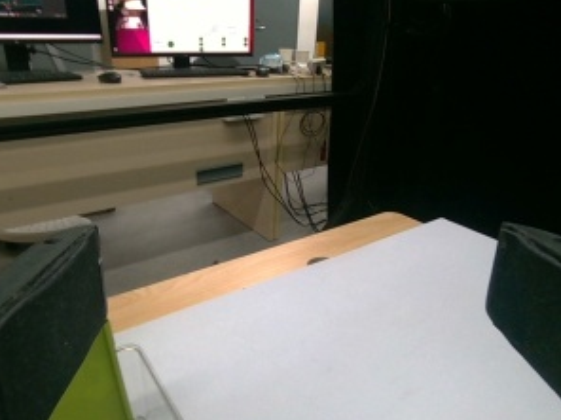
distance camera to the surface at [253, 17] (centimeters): 177
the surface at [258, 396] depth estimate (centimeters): 35
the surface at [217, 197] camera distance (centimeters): 225
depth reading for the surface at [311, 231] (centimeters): 202
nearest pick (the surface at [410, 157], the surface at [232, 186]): surface at [410, 157]
